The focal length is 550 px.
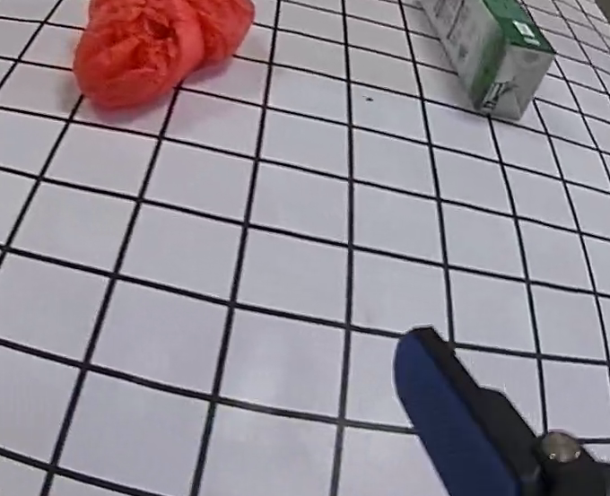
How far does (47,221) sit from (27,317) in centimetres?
4.5

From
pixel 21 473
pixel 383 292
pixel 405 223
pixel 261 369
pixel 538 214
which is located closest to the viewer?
pixel 21 473

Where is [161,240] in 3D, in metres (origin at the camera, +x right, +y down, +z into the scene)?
(-0.056, -0.002, 0.210)

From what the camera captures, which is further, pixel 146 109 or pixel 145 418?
pixel 146 109

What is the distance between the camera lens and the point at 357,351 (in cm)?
20.5

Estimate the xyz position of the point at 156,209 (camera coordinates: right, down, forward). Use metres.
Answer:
(-0.061, -0.016, 0.218)

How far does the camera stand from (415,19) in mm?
366

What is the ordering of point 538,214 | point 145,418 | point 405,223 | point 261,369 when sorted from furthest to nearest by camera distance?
1. point 538,214
2. point 405,223
3. point 261,369
4. point 145,418

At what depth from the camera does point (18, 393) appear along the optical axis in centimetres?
16.1

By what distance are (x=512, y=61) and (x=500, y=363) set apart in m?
0.167

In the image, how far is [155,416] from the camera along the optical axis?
171 millimetres

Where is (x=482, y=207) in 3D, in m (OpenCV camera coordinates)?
(0.090, -0.018, 0.267)

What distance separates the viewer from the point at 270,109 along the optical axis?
0.270 metres

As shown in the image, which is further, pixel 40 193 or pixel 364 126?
pixel 364 126

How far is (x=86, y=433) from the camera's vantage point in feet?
0.528

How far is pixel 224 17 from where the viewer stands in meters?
0.252

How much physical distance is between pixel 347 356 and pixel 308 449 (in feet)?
0.129

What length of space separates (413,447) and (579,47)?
391 mm

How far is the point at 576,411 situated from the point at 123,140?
0.238 meters

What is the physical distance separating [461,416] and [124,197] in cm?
17.0

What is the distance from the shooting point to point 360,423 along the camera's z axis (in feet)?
0.619

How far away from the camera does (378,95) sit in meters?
0.299

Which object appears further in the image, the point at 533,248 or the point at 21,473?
the point at 533,248
